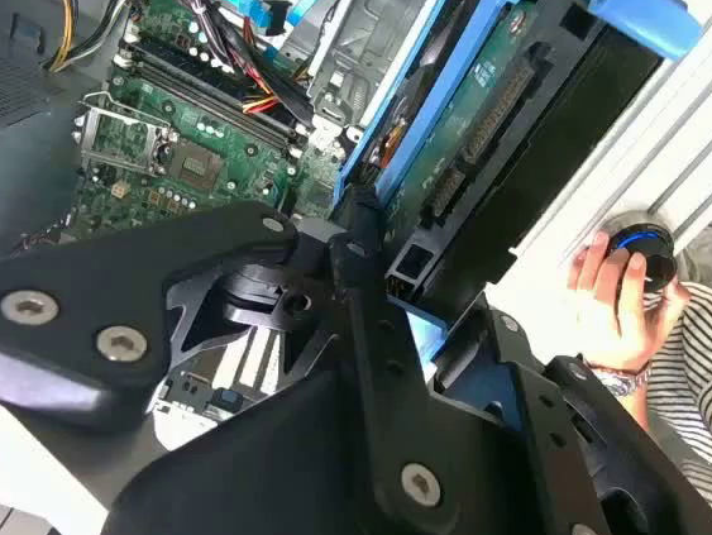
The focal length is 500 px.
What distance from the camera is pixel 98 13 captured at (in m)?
0.395

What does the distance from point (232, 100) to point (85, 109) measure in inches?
4.55

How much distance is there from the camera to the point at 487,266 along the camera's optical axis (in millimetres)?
118

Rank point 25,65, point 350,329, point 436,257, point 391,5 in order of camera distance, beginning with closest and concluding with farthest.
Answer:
point 350,329, point 436,257, point 391,5, point 25,65

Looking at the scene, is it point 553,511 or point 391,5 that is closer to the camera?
point 553,511

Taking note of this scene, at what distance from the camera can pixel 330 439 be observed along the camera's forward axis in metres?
0.071

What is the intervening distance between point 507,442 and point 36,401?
70 mm

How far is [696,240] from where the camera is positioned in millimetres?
682

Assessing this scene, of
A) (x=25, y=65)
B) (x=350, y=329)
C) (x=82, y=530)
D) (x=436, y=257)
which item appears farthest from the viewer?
(x=25, y=65)

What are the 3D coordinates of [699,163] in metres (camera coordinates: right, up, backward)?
(0.311, 0.094, -0.439)

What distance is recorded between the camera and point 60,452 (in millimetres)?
61

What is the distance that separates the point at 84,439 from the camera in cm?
6.4

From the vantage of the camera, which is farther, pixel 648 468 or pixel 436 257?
pixel 436 257

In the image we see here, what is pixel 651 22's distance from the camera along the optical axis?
0.276 feet

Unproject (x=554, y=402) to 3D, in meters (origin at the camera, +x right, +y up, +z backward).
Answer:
(0.037, -0.025, -0.091)

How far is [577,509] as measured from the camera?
0.069 m

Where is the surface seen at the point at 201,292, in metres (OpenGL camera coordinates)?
(-0.029, -0.005, -0.094)

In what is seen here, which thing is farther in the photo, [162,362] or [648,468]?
[648,468]

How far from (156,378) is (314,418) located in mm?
23

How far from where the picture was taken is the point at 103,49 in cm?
41.0

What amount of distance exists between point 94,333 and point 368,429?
0.125ft

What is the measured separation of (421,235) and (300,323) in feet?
0.113

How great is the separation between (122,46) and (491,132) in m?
0.370
